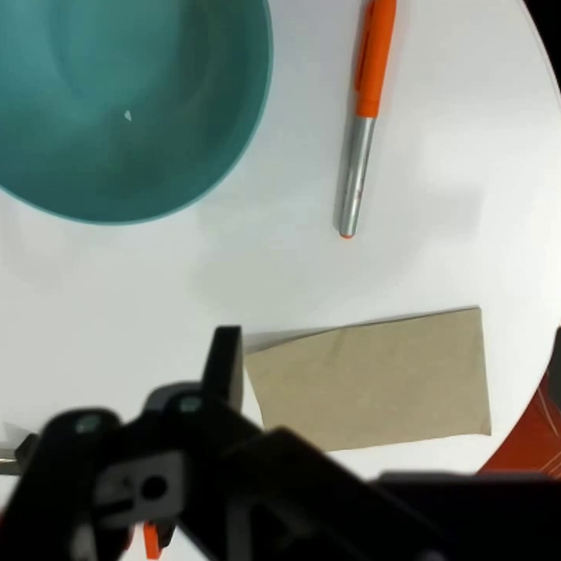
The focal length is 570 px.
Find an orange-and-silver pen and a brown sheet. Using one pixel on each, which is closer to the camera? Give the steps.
Orange-and-silver pen: at (365, 117), depth ~ 32.7 cm
Brown sheet: at (380, 382), depth ~ 41.9 cm
Comparison: 32.7 < 41.9
Answer: orange-and-silver pen
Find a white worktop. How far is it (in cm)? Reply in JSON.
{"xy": [111, 312], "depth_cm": 40.0}
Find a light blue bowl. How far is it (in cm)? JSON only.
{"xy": [88, 148], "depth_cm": 32.3}
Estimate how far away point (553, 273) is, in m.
0.38
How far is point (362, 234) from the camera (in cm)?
36.8
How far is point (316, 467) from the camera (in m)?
0.09
